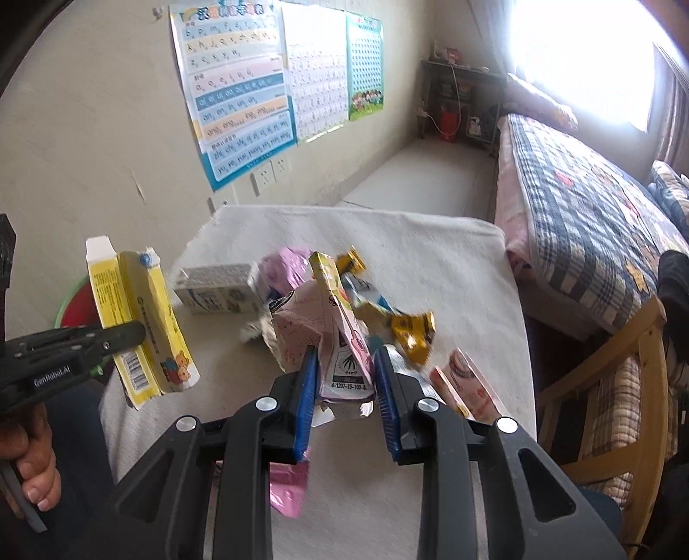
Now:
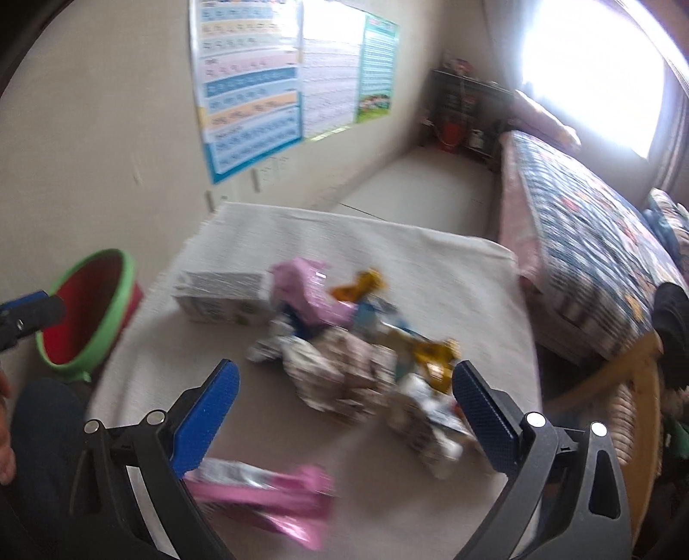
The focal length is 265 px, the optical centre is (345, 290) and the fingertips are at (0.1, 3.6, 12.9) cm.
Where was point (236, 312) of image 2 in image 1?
[228, 300]
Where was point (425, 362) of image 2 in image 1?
[401, 334]
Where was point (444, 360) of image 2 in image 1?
[420, 332]
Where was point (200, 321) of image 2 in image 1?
[201, 312]
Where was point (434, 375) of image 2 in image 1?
[410, 347]
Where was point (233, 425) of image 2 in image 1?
[224, 400]
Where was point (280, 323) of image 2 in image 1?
[265, 306]
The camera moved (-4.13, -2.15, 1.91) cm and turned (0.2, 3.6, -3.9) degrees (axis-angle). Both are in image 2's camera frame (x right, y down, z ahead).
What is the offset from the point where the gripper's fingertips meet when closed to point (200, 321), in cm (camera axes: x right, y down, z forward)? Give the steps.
Same point in image 1: (201, 312)
Lens distortion: too large to triangulate
Depth by eye ≈ 28.5 cm
Right of the camera ≈ -17.5 cm
Down from the camera ≈ 3.7 cm
Offset = (right, down, depth) - fingertips = (-17.5, 3.7, 28.5) - (0.1, 3.6, 12.9) = (-17.6, 0.1, 15.6) cm
Would closing now pinch that exact spot? no
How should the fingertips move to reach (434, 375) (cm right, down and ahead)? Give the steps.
Same point in image 1: (410, 347)
Lens distortion: too large to triangulate
Depth by eye ≈ 22.7 cm
Right of the camera ≈ 8.3 cm
Down from the camera ≈ 7.9 cm
Offset = (right, down, depth) - fingertips = (8.3, 7.9, 22.7) - (0.1, 3.6, 12.9) = (8.2, 4.3, 9.8) cm
Would closing now pinch that exact spot? no
